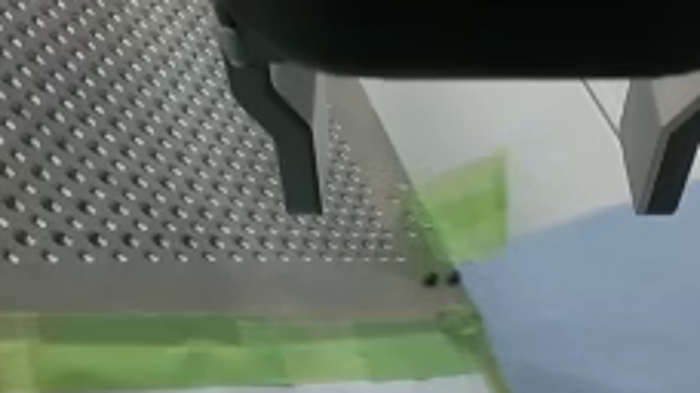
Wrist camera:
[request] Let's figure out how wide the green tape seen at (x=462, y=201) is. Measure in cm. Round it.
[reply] 6
